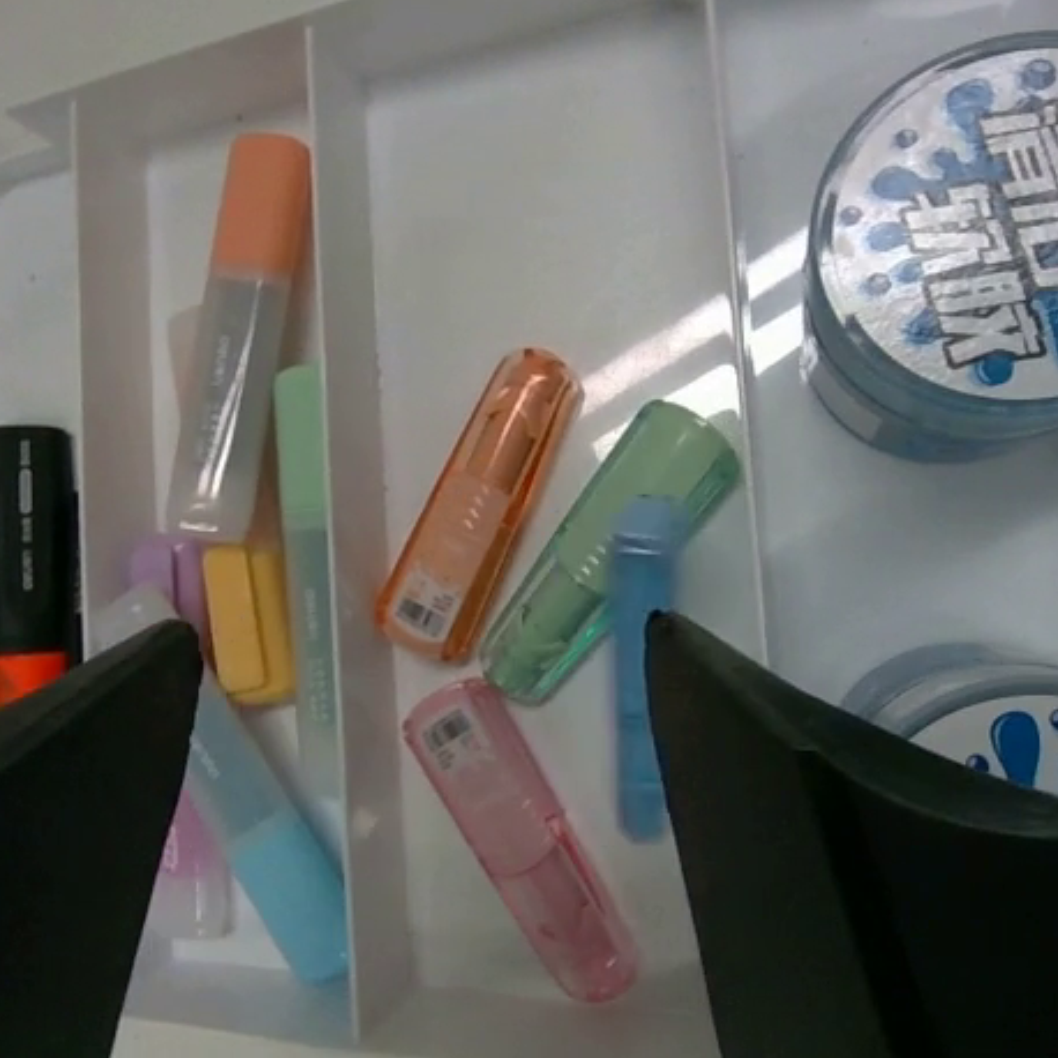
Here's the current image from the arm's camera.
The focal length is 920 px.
> Reading the photo left to right like a line of English text, do you come to the orange cap located at (266,190) before or after the photo's centre?
before
> If the orange cap located at (266,190) swapped spots with whatever lies at the centre of the frame, would the orange cap located at (266,190) head left or right?
right
